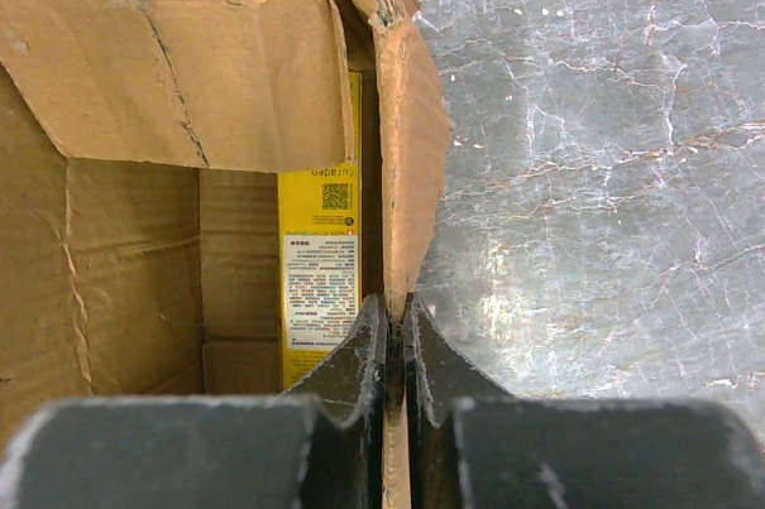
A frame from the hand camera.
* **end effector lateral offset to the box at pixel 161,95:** left by 2.6 in
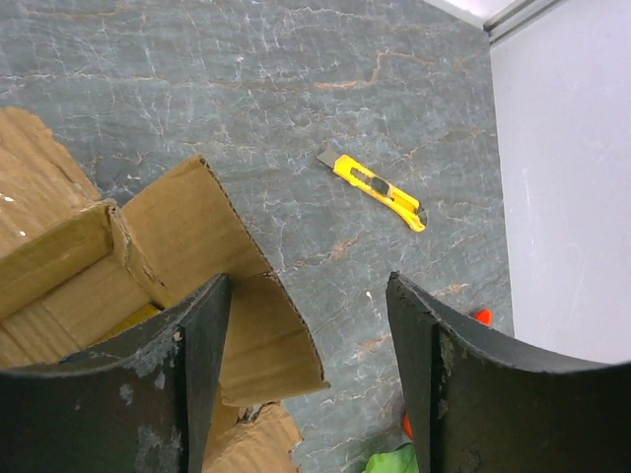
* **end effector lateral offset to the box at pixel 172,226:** left by 2.3 in
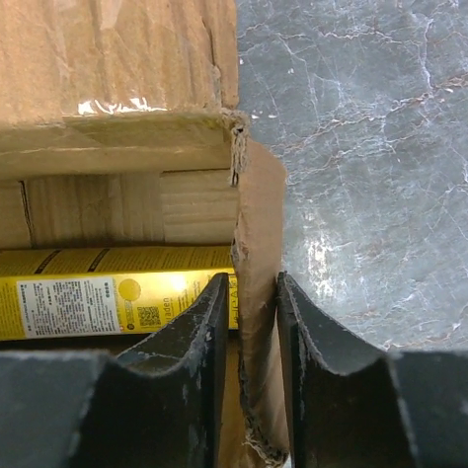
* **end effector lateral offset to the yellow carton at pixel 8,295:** left by 5.2 in
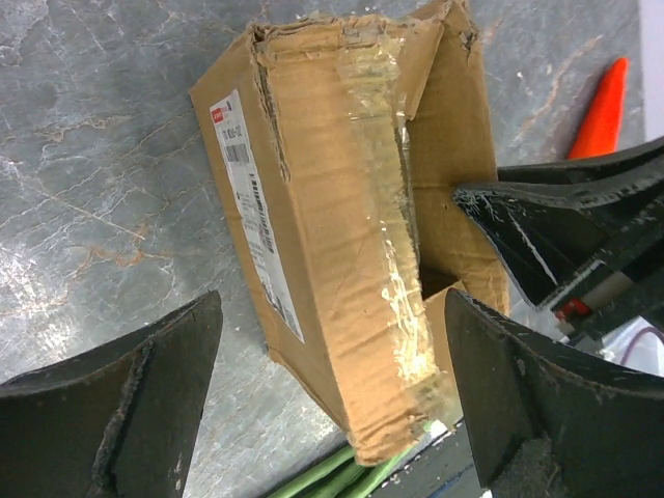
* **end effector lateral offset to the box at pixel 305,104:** left by 0.4 in
